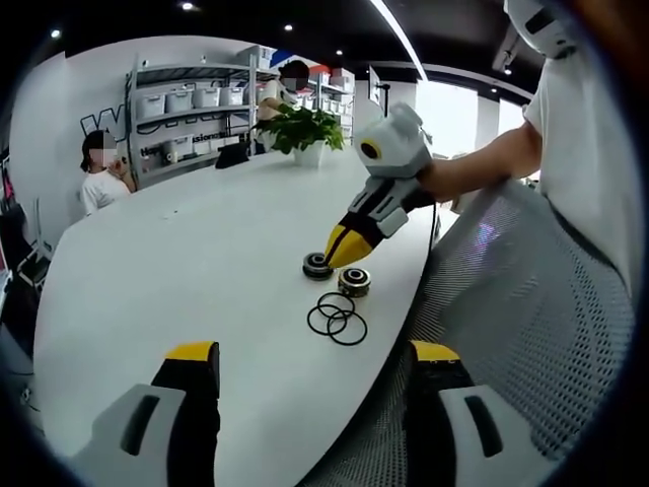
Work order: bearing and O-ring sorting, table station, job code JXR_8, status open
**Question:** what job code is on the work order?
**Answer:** The job code is JXR_8.

**Question:** Which of these is closer to the viewer: the spot at column 482, row 160 or the potted plant at column 303, row 129? Reply in plain English.
**Answer:** The spot at column 482, row 160 is closer.

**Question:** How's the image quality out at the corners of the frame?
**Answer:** Dark, with fisheye distortion

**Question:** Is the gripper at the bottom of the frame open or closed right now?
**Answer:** It's open, with a wide gap between the two jaws.

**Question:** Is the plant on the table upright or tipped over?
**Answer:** Upright

**Question:** Tell me the distance between the potted plant at column 303, row 129 and the spot at column 192, row 193. No need to be exact. Reply in plain English.
**Answer:** They're about 53 centimetres apart.

